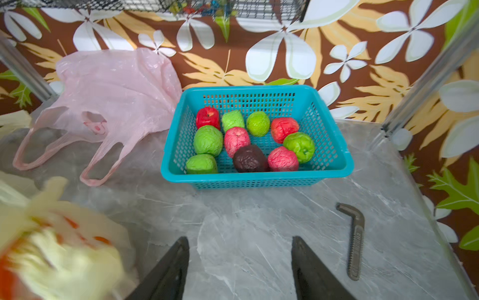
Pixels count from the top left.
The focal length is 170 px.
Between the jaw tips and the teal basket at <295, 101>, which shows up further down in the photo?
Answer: The jaw tips
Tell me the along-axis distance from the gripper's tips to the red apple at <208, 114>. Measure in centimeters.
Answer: About 37.1 centimeters
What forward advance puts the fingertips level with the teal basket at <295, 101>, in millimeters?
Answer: About 413 millimeters
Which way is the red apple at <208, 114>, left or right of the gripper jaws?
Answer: Left
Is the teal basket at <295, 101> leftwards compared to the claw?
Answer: Nope
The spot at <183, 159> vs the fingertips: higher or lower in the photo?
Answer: Higher
